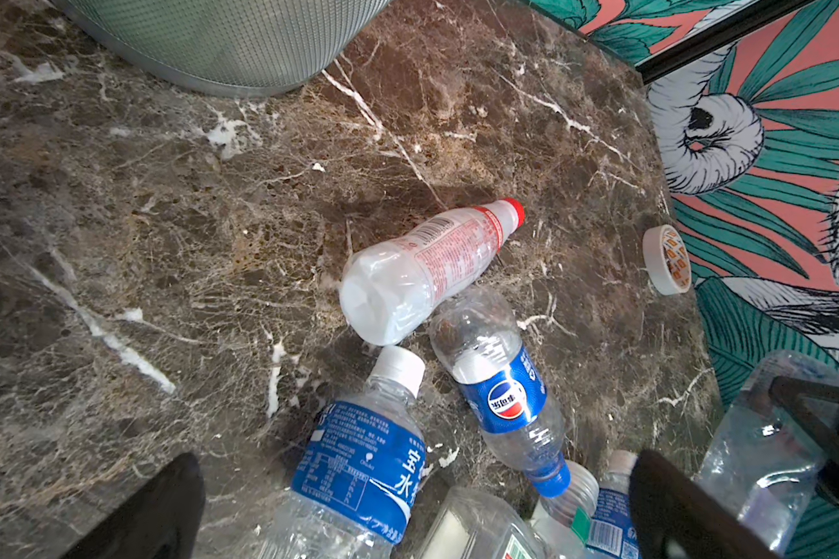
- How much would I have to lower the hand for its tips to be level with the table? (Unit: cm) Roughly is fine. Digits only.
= 18
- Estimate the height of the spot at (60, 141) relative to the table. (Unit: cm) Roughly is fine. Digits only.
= 0
